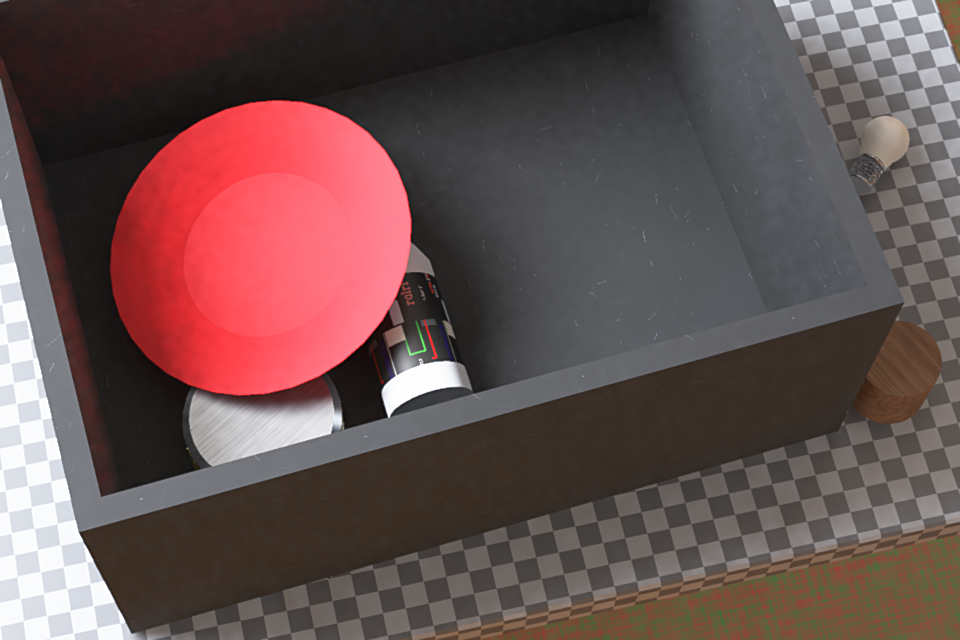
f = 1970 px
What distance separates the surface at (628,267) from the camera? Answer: Looks like 1130 mm.
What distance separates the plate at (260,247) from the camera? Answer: Looks like 1084 mm.
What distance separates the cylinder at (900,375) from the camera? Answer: Looks like 1065 mm.
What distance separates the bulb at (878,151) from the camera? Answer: Looks like 1142 mm.
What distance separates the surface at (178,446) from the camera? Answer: Looks like 1079 mm.
